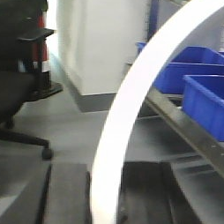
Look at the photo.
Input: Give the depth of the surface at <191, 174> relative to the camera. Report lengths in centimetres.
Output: The depth is 214.4 centimetres.
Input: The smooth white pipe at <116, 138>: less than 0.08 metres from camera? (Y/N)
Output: N
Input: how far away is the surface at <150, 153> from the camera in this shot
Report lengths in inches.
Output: I'd say 88.9 inches.
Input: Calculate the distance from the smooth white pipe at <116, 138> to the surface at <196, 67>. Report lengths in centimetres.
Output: About 200.8 centimetres, straight-line.
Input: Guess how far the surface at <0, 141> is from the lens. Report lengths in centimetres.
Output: Its depth is about 225.4 centimetres.
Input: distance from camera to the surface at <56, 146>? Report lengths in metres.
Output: Maybe 2.255 metres.
